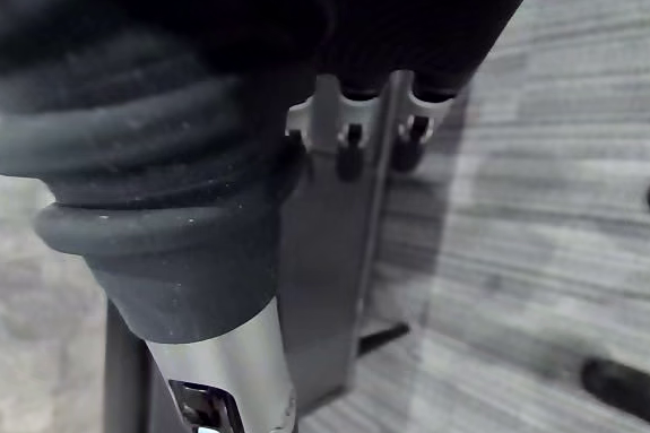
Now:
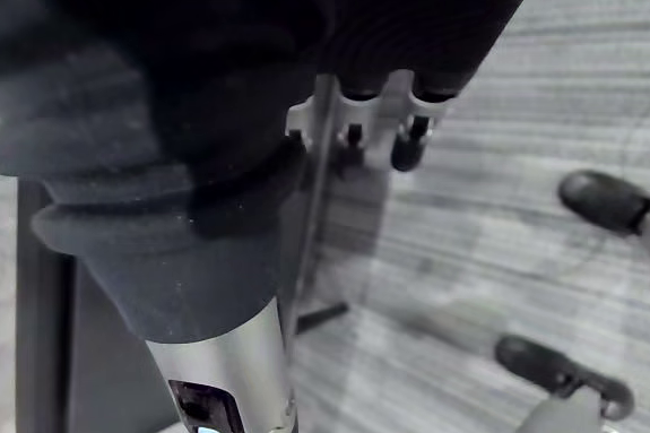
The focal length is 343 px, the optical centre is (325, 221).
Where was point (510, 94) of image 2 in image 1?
[582, 95]
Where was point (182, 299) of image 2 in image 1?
on the gripper
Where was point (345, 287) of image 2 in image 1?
[405, 307]
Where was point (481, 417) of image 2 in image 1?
out of view
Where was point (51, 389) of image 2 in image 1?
[135, 407]
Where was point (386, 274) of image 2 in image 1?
[449, 292]
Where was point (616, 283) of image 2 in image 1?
out of view
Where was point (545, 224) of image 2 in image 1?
[634, 234]
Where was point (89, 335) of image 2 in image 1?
hidden
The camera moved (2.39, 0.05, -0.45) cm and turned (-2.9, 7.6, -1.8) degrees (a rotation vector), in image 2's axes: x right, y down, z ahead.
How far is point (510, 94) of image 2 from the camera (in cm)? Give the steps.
Match in image 1: (582, 95)
Lens distortion: small
With the camera's turn undone = (582, 95) rotated by (2.9, -7.6, 1.8) degrees = (525, 94)
Shift in x = 525 - 510 = 15 px
Pixels from centre = 525 - 325 = 200 px
Depth = (focal length * move right - pixels from centre * move ahead) / shift = (343 * 2.39 - 200 * (-0.45)) / 15 = (819.77 - (-90)) / 15 = 909.77 / 15 = 60.7 cm
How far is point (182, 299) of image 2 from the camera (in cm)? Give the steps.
Match in image 1: it moves with the camera, so can't triangulate
Estimated depth: about 7.9 cm
